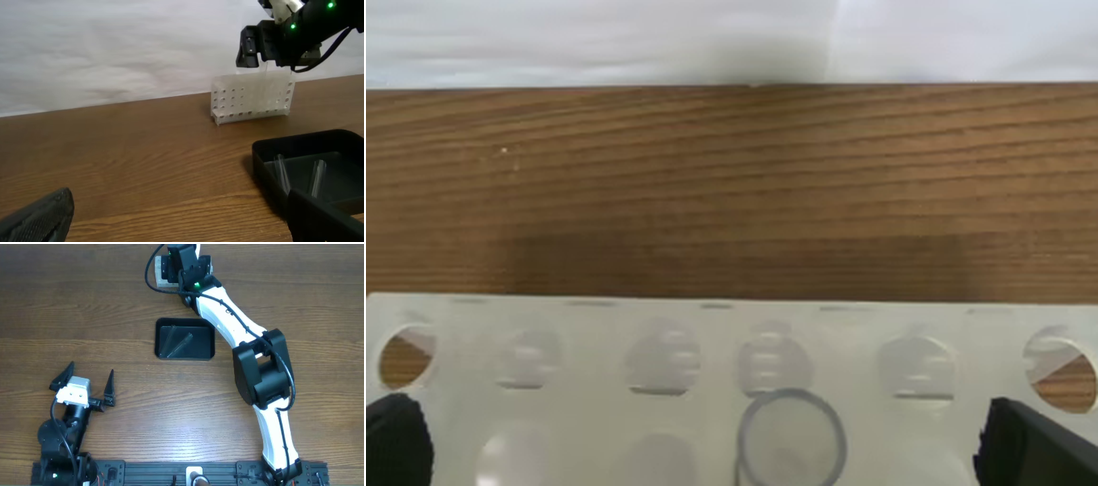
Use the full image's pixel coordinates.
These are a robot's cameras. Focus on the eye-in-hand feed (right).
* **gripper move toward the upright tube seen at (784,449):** 1in right, 1in down and 1in forward
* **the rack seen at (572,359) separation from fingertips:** 2in
